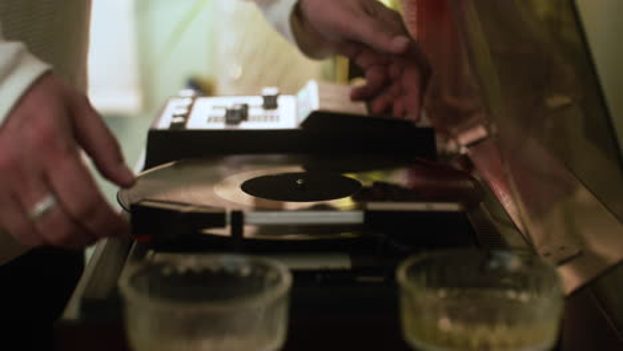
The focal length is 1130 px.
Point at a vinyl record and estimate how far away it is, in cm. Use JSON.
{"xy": [294, 186], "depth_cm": 96.2}
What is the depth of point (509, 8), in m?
1.077
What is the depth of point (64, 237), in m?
0.797
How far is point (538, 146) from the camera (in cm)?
103.6
